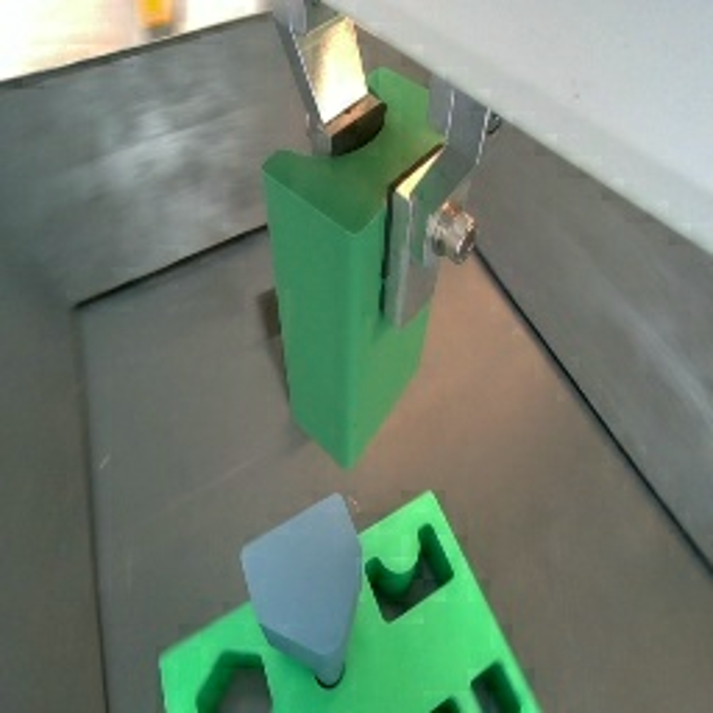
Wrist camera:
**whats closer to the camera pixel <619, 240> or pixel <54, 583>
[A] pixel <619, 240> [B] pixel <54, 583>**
[B]

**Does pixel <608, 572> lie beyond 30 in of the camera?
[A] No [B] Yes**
[A]

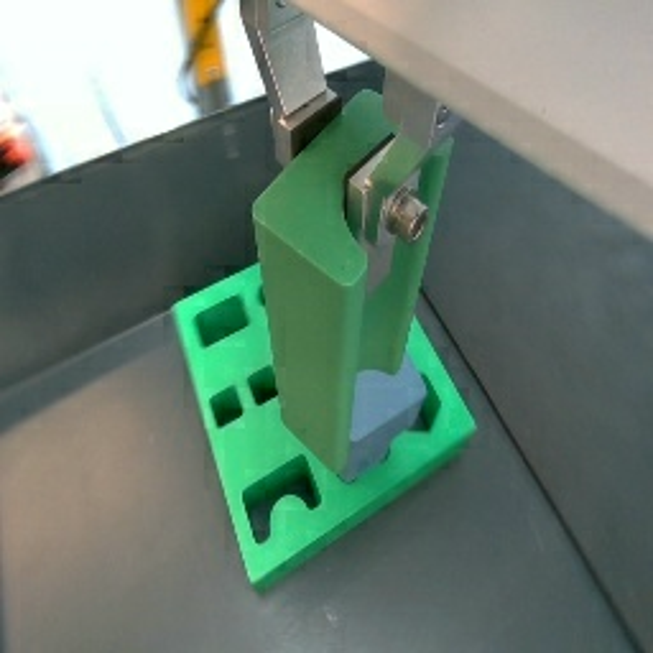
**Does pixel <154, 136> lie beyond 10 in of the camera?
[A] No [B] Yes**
[B]

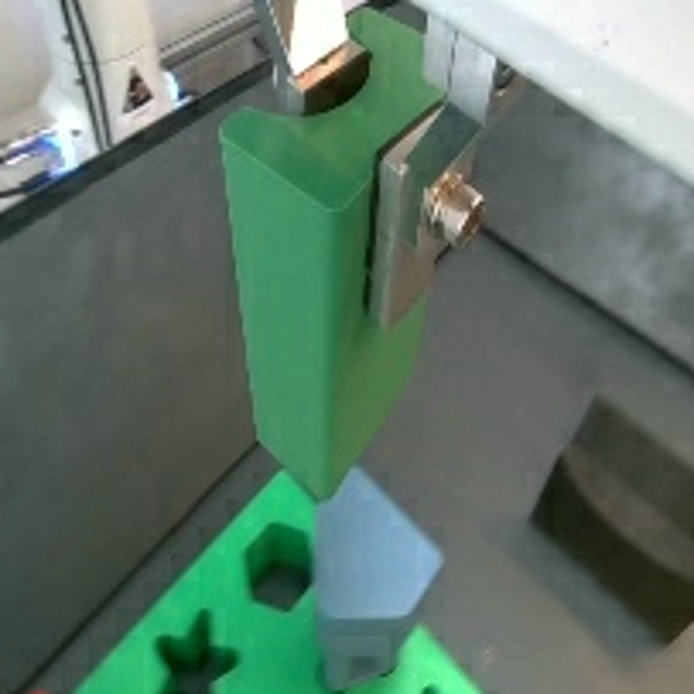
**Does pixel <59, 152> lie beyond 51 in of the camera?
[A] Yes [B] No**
[B]

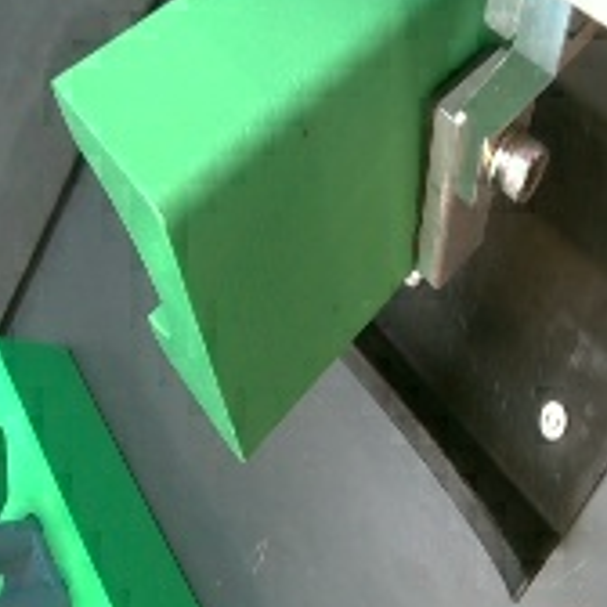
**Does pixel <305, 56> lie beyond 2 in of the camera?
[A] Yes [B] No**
[A]

